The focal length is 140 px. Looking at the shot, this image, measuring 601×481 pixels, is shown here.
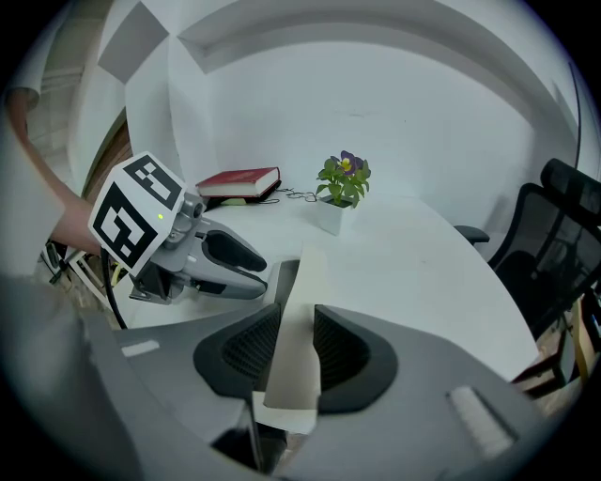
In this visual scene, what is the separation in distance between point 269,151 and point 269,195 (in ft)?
0.563

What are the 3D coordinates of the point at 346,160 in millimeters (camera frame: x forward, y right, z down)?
(218, 81, -133)

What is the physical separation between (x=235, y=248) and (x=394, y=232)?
12.60 inches

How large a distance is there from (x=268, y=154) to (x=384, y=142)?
42.3 centimetres

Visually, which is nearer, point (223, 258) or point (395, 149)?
point (223, 258)

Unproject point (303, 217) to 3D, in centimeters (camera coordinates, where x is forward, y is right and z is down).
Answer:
(36.7, 1.1, -5.3)

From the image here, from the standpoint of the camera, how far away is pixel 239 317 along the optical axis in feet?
0.258

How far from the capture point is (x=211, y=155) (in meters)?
0.490

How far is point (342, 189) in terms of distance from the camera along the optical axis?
0.749ft

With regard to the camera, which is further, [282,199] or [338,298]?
[282,199]

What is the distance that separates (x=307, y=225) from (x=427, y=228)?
1.012ft

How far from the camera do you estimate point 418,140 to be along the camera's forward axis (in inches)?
13.55

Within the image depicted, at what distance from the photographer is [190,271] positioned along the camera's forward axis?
10.7 cm

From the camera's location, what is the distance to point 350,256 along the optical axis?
236 millimetres

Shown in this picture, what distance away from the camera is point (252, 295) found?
0.528ft

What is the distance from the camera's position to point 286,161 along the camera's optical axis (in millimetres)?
495

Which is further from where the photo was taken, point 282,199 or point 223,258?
point 282,199
